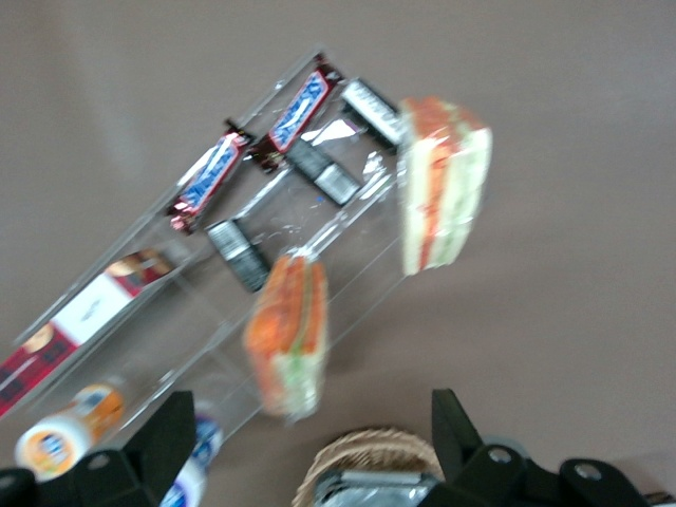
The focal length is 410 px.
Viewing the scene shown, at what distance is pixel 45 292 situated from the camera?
51.8 centimetres

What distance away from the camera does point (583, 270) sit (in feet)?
1.744

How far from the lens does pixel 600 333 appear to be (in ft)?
1.779

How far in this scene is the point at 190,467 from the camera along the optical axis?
1.035 ft

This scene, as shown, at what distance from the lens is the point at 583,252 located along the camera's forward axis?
1.735 feet

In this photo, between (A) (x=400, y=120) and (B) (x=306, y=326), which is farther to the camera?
(A) (x=400, y=120)

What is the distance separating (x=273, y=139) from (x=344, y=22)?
6.84 inches

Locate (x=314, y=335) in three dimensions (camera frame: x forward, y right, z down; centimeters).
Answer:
(28.0, -2.0, 5.6)

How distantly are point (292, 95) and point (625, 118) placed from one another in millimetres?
420

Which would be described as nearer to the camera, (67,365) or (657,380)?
(67,365)

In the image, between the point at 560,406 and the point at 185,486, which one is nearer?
the point at 185,486

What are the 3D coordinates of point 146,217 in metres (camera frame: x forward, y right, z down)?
(0.508, -0.246, -0.047)

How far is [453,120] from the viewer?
28.2 cm

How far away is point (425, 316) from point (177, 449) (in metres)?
0.439

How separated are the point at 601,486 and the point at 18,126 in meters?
0.642

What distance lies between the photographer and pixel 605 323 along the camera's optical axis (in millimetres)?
541

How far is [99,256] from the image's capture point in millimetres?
514
